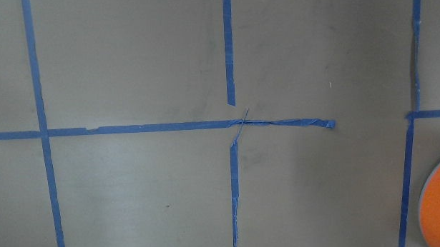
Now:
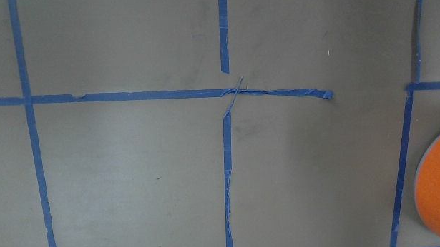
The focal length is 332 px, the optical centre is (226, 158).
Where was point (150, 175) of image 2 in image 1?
[160, 203]
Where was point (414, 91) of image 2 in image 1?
[415, 119]
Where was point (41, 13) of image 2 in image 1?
[58, 53]
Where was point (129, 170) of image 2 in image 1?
[140, 198]
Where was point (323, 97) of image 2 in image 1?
[326, 126]
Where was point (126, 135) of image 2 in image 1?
[137, 165]
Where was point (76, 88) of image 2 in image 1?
[90, 121]
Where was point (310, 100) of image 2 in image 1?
[314, 129]
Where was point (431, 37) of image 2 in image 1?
[429, 68]
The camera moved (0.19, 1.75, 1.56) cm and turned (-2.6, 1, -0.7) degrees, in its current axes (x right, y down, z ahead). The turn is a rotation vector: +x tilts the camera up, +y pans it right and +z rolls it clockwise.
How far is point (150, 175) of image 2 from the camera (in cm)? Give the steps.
In image 1: (160, 203)
Lens distortion: small
Corrected for the turn = (160, 203) rotated by (2.6, -1, 0.7) degrees = (154, 187)
Parallax in y = 187 − 175 = 12 px
Pixels from centre = 187 − 158 = 29 px
Depth = (focal length × move down − pixels from centre × move ahead) / parallax = (332 × 1.75 − 29 × 1.56) / 12 = (581 − 45.24) / 12 = 535.76 / 12 = 44.6 cm
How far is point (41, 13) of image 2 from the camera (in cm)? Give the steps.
In image 1: (58, 53)
Lens distortion: small
Corrected for the turn = (58, 53) rotated by (2.6, -1, 0.7) degrees = (49, 33)
Parallax in y = 33 − 13 = 20 px
Pixels from centre = 33 − 158 = -125 px
Depth = (focal length × move down − pixels from centre × move ahead) / parallax = (332 × 1.75 − (-125) × 1.56) / 20 = (581 − (-195)) / 20 = 776 / 20 = 38.8 cm
